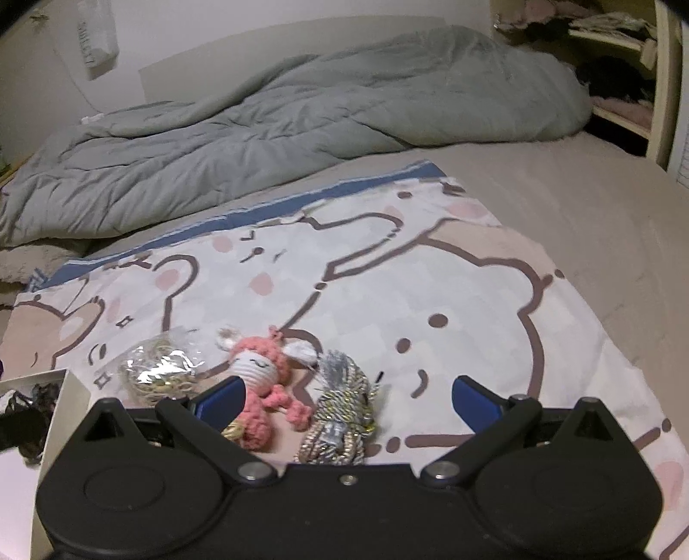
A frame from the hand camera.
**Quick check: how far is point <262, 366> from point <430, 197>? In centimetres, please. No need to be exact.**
Around 36 centimetres, point to point.

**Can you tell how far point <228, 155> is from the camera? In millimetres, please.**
615 millimetres, roughly.

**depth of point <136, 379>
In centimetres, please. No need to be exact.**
That's 27 centimetres.

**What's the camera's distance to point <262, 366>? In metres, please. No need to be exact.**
Looks like 0.26 metres.

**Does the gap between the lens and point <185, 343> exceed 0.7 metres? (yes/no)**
No.

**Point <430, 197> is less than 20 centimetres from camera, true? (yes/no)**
No.

